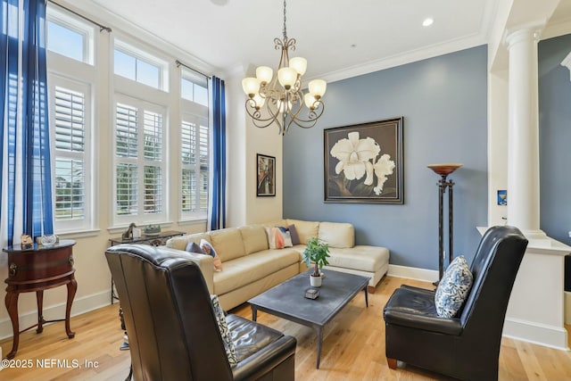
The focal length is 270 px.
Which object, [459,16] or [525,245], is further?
[459,16]

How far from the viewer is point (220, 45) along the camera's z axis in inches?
153

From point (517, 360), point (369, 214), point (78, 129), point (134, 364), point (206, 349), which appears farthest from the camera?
point (369, 214)

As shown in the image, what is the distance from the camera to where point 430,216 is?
396 centimetres

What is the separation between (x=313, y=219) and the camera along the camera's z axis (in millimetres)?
5070

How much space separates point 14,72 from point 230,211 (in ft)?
10.2

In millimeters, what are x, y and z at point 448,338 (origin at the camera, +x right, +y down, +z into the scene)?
(1110, 1009, 1821)

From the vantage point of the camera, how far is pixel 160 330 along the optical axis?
1.15 metres

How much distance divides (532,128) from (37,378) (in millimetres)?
4637

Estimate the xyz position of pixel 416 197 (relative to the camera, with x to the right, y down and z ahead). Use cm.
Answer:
(199, 11, 407)

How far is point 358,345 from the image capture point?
2.37 m

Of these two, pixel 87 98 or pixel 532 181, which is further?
pixel 87 98

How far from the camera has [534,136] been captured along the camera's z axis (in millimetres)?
2555

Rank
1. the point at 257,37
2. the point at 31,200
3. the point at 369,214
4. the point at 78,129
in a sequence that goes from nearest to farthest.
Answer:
the point at 31,200, the point at 78,129, the point at 257,37, the point at 369,214

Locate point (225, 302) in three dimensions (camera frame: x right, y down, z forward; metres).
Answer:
(-0.64, 1.20, 2.86)

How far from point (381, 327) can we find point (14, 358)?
320 cm

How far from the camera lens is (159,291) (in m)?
1.07

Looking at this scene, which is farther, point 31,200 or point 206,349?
point 31,200

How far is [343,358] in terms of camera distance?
2.19 meters

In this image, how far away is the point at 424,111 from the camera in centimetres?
402

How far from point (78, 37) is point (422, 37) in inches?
170

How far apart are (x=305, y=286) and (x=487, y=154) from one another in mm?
3044

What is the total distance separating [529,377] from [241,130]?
14.4 feet
